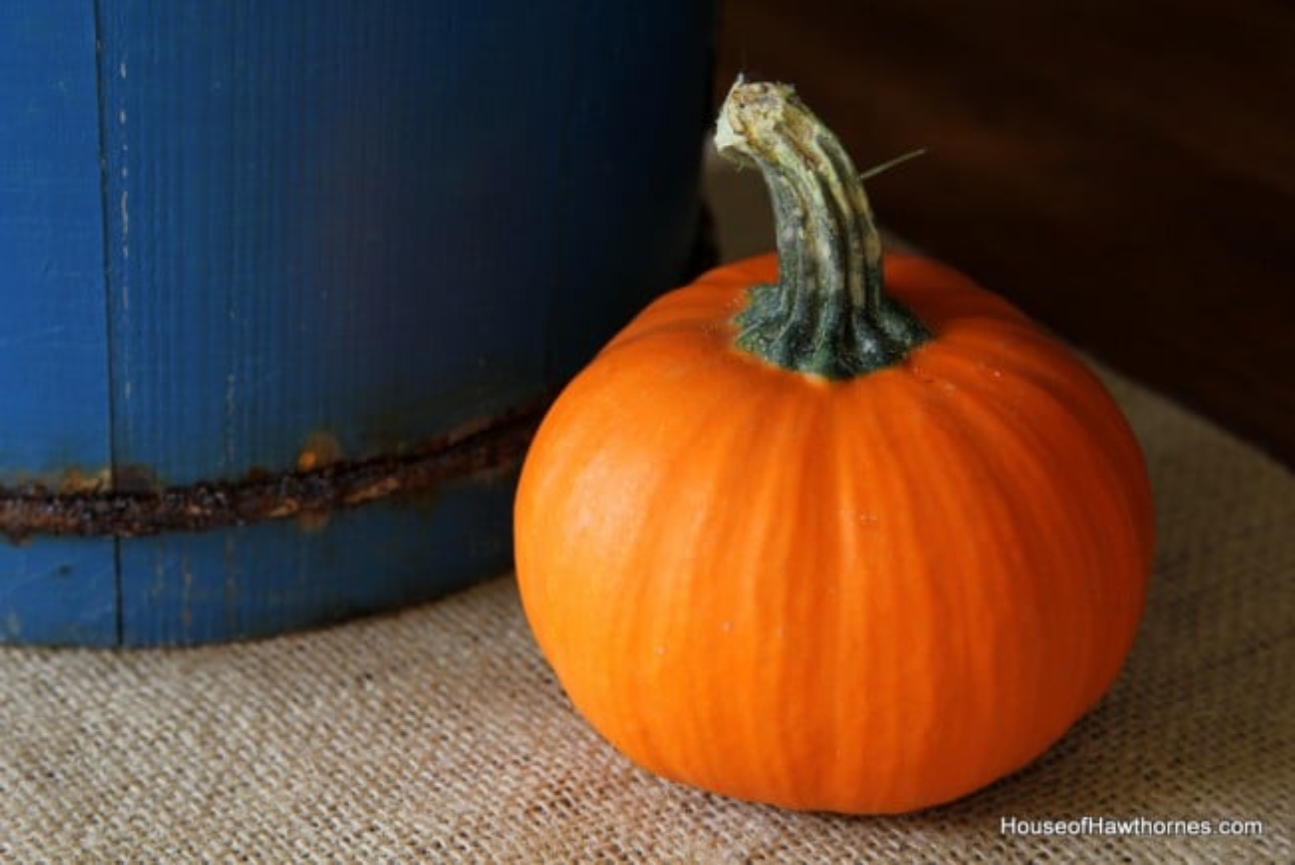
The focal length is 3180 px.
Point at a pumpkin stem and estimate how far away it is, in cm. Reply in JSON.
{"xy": [811, 246], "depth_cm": 72.7}
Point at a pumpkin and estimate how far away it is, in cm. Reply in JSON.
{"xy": [831, 517], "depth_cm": 70.5}
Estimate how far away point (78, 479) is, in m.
0.782
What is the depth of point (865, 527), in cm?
70.3
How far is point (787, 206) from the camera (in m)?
0.726
